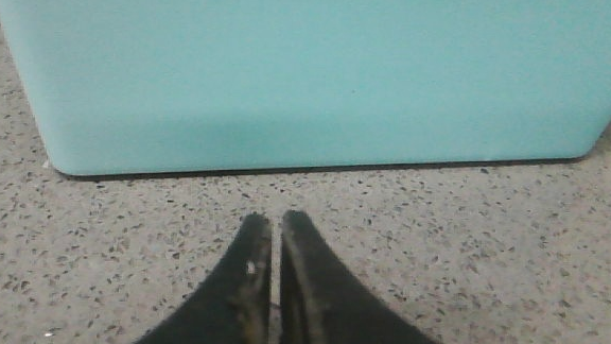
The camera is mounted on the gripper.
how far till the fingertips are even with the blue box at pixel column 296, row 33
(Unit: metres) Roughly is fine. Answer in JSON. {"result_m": 0.06}
